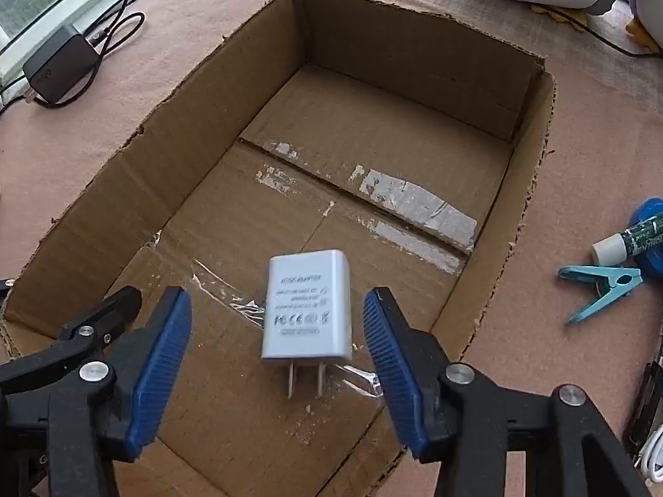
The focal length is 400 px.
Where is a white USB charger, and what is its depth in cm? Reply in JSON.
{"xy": [308, 305], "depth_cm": 15.5}
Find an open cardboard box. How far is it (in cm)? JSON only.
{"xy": [73, 215], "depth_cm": 17.5}
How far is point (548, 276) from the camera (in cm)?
17.0
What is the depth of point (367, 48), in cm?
23.2
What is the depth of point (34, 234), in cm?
25.3
